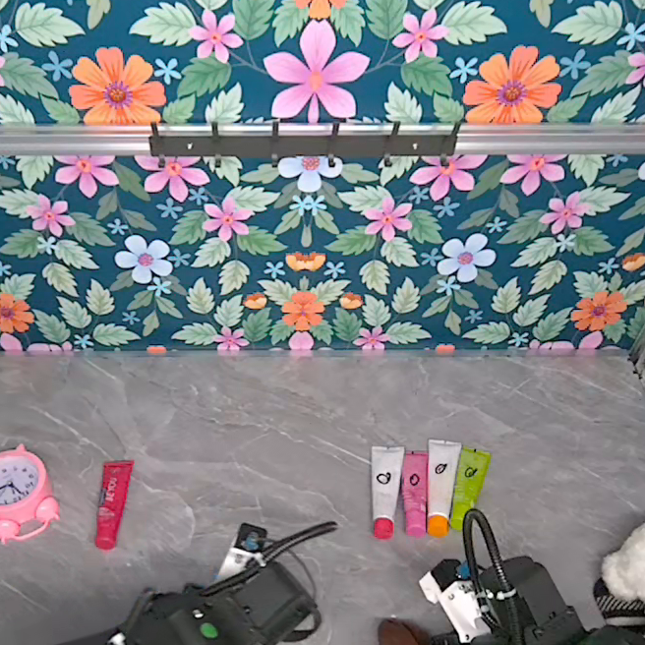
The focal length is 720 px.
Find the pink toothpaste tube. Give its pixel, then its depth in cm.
(414, 475), 105.0 cm
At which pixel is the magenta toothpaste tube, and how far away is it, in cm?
(117, 477), 105.5 cm
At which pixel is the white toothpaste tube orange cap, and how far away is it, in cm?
(442, 457), 107.3 cm
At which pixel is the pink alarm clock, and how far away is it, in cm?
(12, 487), 102.2 cm
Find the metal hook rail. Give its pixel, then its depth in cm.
(215, 145), 93.2 cm
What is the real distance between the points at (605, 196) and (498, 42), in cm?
29.7
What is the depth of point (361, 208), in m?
1.049
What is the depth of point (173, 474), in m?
1.069
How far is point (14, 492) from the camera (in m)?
1.017
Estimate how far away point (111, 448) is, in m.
1.106
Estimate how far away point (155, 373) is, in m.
1.201
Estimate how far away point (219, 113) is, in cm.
93.6
